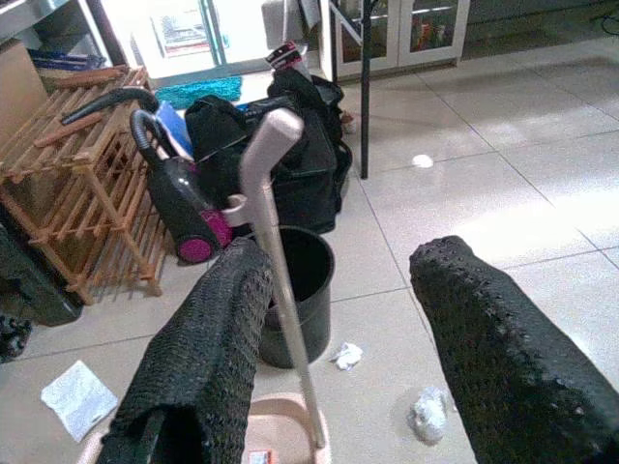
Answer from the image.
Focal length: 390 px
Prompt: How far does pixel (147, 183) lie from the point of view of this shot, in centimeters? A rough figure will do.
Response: 109 cm

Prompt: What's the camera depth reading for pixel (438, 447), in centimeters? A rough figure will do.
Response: 77 cm

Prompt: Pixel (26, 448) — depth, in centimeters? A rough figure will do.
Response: 86 cm

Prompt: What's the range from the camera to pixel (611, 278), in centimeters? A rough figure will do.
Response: 101 cm

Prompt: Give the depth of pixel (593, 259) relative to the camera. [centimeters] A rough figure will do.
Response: 106 cm

